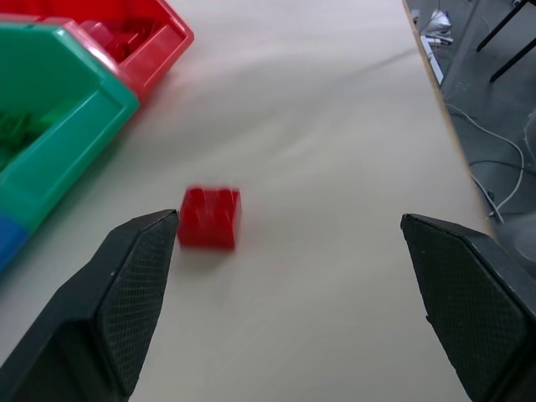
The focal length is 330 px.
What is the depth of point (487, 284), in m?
0.06
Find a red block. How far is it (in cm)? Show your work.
Position in the image: (210, 218)
Endpoints: (206, 249), (211, 188)
Span in pixels = sqrt((211 - 206)^2 + (249 - 188)^2) = 61 px
Real span: about 3.5 cm
Depth = focal length * real span / span in pixels = 330 * 3.5 / 61 = 18.9 cm
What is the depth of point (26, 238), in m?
0.16
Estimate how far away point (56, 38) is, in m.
0.21
